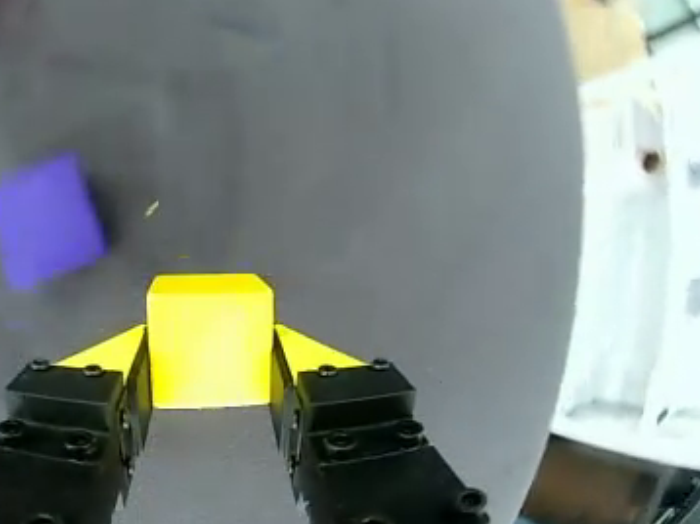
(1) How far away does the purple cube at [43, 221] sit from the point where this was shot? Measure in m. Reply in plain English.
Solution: As far as I can tell, the purple cube at [43, 221] is 0.089 m from the camera.
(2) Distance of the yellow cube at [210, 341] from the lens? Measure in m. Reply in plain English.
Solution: The camera sees the yellow cube at [210, 341] at a depth of 0.103 m.
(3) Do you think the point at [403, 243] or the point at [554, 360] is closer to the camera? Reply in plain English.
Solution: Weighing the point at [403, 243] against the point at [554, 360] for camera distance, the nearer is the point at [403, 243].
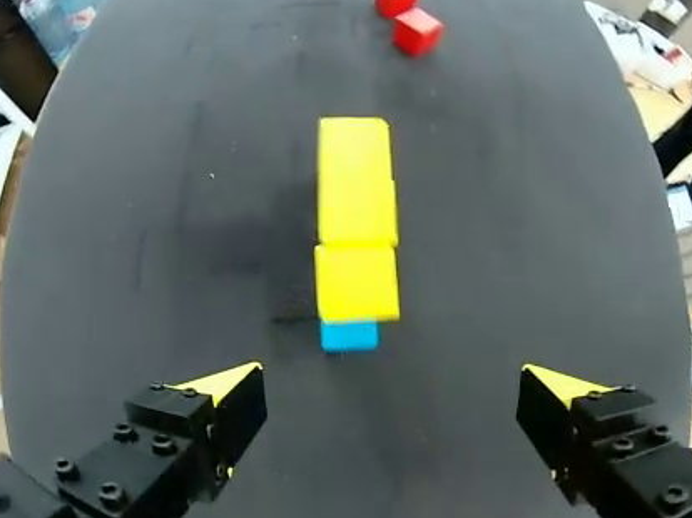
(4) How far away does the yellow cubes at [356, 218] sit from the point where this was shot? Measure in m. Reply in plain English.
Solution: As far as I can tell, the yellow cubes at [356, 218] are 0.148 m from the camera.
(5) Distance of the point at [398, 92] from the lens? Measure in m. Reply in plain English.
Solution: The camera sees the point at [398, 92] at a depth of 0.267 m.
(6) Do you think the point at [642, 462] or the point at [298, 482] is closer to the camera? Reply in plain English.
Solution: Weighing the point at [642, 462] against the point at [298, 482] for camera distance, the nearer is the point at [642, 462].
